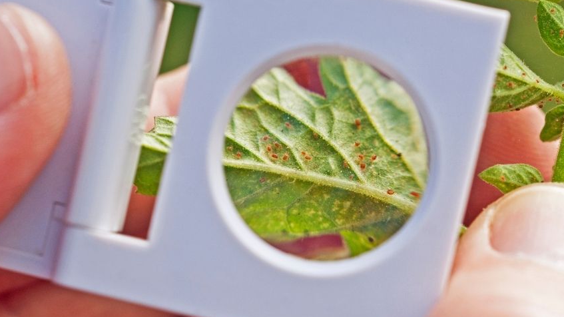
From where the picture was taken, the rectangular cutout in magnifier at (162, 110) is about 0.111 meters away.
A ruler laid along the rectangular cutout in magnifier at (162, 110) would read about 0.024 meters.
